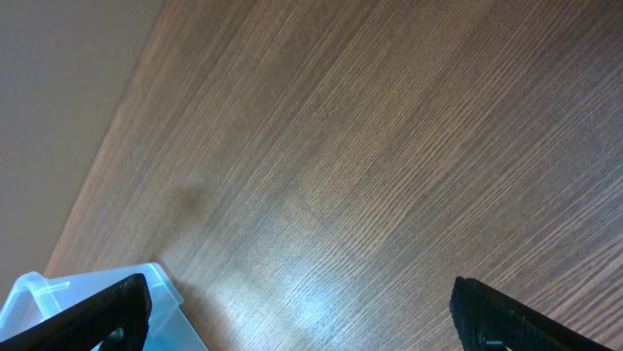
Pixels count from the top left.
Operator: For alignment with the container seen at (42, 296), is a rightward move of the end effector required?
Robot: nope
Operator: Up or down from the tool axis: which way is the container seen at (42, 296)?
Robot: down
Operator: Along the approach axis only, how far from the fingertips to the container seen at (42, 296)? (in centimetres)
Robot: 13.7
